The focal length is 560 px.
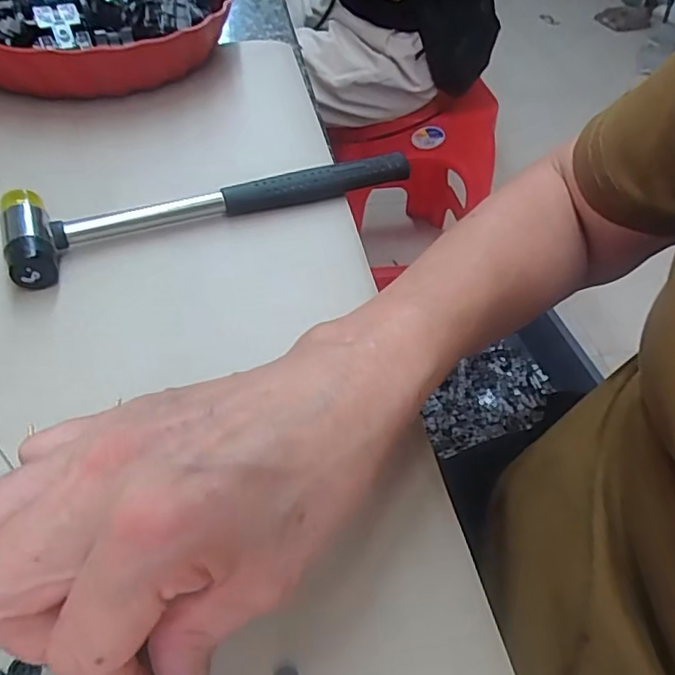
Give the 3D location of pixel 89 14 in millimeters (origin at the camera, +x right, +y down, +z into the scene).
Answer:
(-175, -228, 397)

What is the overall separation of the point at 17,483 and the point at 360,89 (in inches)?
32.22

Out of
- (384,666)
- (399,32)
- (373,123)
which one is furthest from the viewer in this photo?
(373,123)

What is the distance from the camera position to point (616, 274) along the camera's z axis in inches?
13.29

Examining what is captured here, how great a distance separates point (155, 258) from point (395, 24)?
2.214 feet

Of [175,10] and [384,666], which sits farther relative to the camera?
[175,10]

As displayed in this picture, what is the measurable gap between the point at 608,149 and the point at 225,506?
0.801 ft

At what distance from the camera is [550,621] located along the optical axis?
23.9 centimetres

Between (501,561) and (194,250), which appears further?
(194,250)

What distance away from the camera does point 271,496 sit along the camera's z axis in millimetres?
156

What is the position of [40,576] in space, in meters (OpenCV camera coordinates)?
(-0.078, 0.063, 0.150)

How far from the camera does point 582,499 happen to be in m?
0.260

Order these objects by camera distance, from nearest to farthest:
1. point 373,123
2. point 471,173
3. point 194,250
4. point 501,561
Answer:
1. point 501,561
2. point 194,250
3. point 373,123
4. point 471,173

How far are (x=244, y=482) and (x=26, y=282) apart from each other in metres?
0.207

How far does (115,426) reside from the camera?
0.533 feet

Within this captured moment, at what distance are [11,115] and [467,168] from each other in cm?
82.7

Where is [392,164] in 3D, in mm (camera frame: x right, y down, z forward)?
(37, -117, 380)

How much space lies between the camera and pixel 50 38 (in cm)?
38.9

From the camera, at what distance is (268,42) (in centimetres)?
51.3

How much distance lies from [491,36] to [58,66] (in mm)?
731

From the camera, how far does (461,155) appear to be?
3.396 ft

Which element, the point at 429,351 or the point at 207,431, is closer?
the point at 207,431

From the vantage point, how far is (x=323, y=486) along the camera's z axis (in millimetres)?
166
